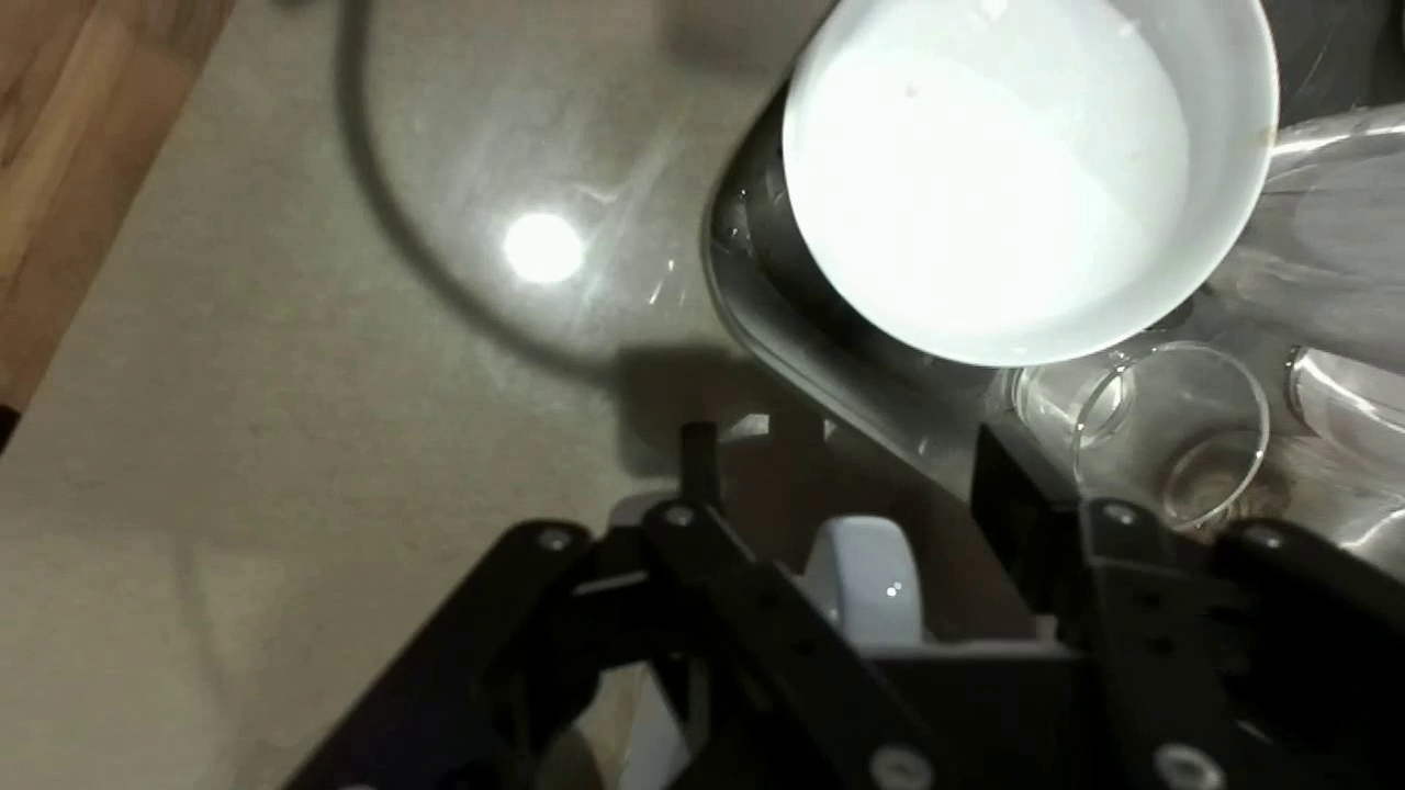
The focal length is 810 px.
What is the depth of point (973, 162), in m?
0.311
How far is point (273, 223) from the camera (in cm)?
16.6
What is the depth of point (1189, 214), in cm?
29.3
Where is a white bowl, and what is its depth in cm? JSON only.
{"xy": [1026, 140], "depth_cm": 31.1}
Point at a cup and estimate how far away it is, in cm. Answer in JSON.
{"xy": [1144, 415], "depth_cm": 34.6}
